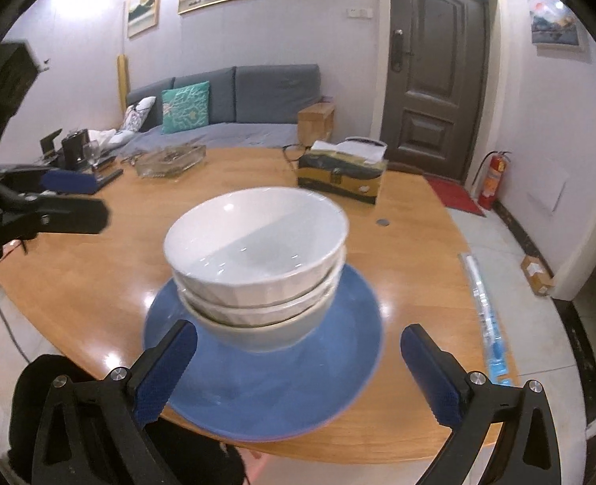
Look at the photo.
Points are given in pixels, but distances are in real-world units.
- Judging from the image, how far is the point at (422, 210) from the point at (240, 389)?
- 44.0 cm
- the depth at the point at (353, 72)?
- 139.5 cm
- Say how far the point at (478, 244) is from the point at (454, 87).
- 131.8 cm
- Compute the depth of the point at (240, 389) in camera coordinates.
- 17.1 cm
- Camera-to-point at (422, 210) range?
- 44.1 cm
- ok so the point at (410, 450) and the point at (478, 244), which one is further away from the camera in this shot
- the point at (478, 244)
- What distance separates the point at (454, 87) from the camera?
- 139.9 cm
